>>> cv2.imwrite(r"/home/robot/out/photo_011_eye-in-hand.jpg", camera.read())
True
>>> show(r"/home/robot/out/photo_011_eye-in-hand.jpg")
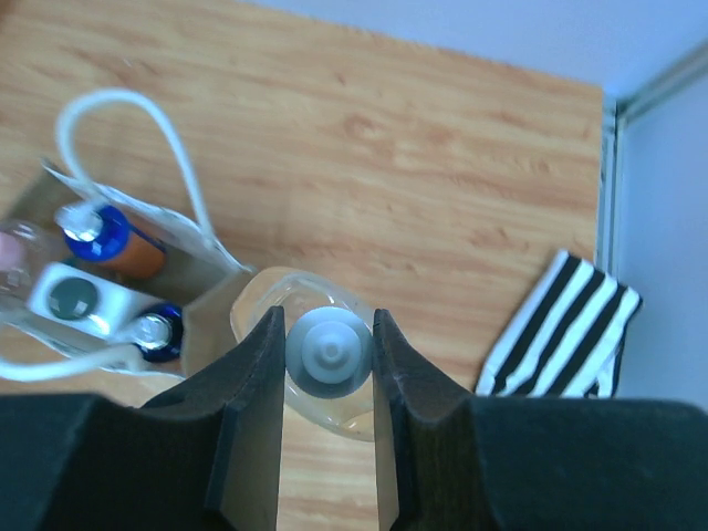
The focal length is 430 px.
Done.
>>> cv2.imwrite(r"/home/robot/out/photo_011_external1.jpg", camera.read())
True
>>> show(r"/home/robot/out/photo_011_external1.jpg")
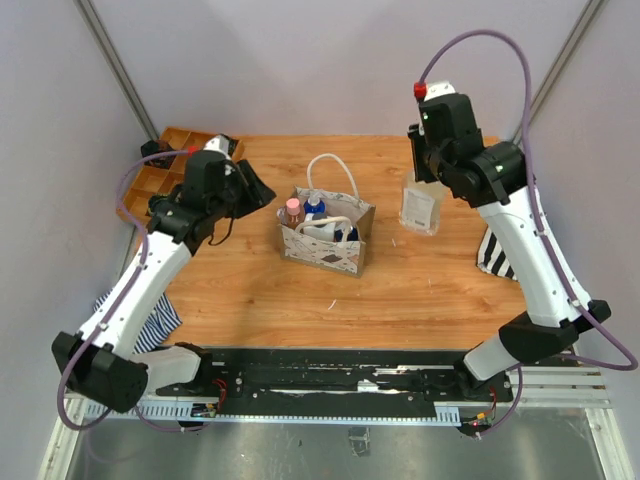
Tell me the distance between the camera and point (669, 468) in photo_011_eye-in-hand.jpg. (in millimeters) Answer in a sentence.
The depth is 30 millimeters.

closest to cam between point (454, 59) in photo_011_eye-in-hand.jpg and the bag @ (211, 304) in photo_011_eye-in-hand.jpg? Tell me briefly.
The bag @ (211, 304) in photo_011_eye-in-hand.jpg, it seems.

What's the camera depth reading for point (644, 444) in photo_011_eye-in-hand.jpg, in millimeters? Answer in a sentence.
It's 31 millimeters away.

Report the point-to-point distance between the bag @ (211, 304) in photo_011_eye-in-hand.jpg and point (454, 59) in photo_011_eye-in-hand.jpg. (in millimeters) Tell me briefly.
Around 499 millimeters, point to point.

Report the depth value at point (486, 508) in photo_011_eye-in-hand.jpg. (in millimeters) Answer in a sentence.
It's about 30 millimeters away.

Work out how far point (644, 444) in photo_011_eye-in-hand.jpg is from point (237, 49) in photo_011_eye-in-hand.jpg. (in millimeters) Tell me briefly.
Roughly 664 millimeters.

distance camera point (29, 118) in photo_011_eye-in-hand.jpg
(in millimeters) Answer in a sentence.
It's 539 millimeters away.

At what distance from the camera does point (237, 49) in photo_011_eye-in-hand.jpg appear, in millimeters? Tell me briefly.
About 591 millimeters from the camera.

